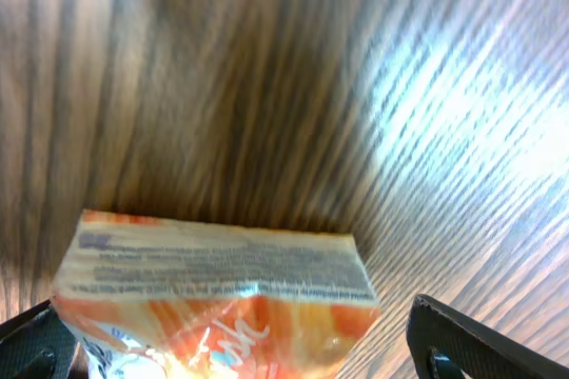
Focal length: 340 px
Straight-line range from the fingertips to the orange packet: 1 inch.
